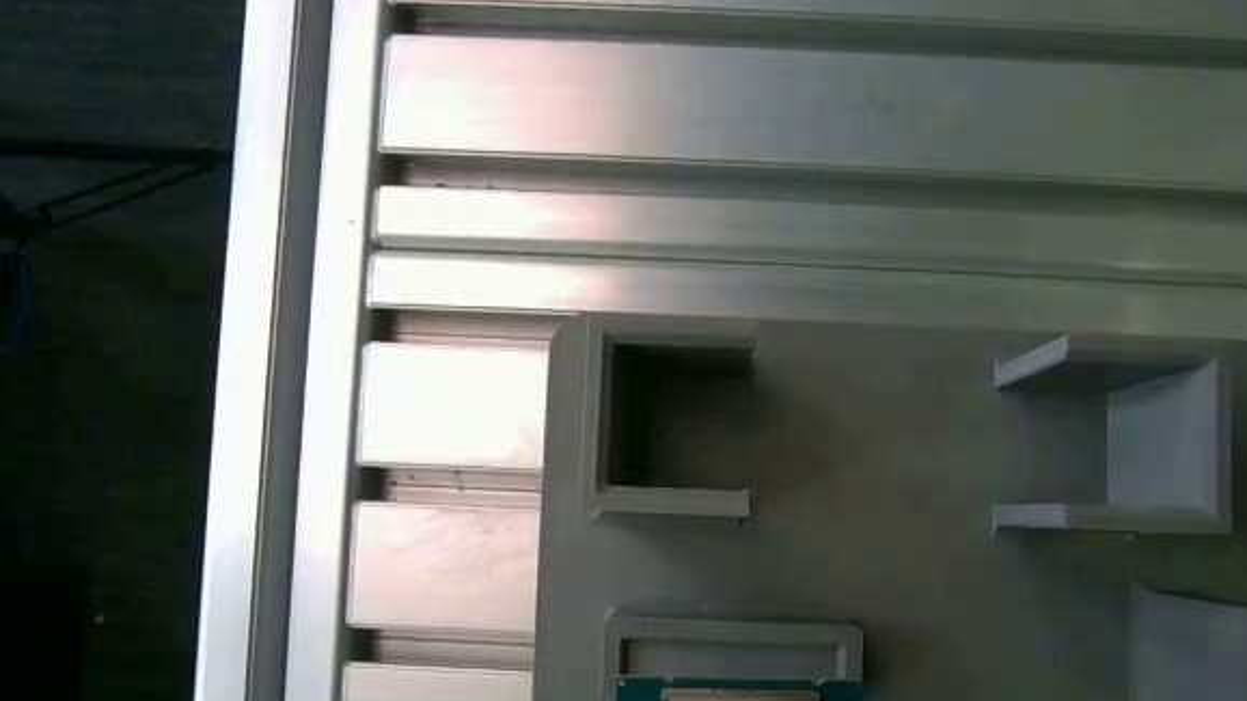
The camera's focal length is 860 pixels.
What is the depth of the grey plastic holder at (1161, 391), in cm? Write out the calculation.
True span ≈ 3.7 cm
Opposite edges: (1112, 529), (1114, 339)
Span in the image = sqrt((1114 - 1112)^2 + (529 - 339)^2) = 190 px
Distance = focal length * true span / span in the image = 860 * 3.7 / 190 = 16.7 cm
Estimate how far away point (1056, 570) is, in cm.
20.3
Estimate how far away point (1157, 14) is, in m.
0.217
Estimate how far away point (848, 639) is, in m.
0.190
